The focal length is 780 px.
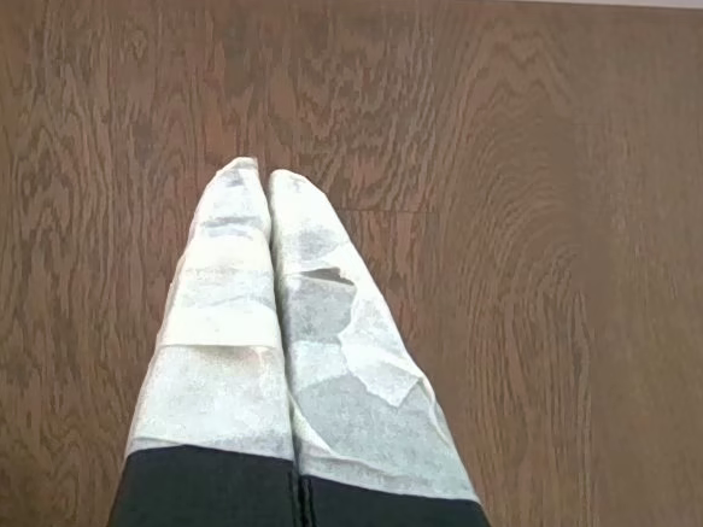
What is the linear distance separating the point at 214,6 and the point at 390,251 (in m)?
0.29

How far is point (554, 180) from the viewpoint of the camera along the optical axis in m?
0.78

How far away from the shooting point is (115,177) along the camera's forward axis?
0.69 metres

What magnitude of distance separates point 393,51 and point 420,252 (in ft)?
0.66

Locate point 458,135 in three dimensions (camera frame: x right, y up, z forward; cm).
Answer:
(9.7, 12.2, 77.0)

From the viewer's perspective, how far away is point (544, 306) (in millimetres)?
756

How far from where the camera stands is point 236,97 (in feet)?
2.41

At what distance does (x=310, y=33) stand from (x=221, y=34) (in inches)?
3.43

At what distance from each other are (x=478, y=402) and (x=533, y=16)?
38.0 cm

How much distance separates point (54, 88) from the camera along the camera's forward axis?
69.9cm

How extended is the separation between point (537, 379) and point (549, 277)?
9.3cm

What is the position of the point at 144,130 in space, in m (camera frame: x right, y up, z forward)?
(-0.195, 0.125, 0.709)

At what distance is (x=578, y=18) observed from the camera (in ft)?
2.67

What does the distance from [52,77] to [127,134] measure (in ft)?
0.31

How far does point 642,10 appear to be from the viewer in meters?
0.83

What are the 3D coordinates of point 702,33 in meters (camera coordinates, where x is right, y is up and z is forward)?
(0.337, 0.228, 0.839)

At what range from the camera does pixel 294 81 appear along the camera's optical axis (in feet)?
2.45

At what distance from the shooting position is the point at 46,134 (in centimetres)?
69.0
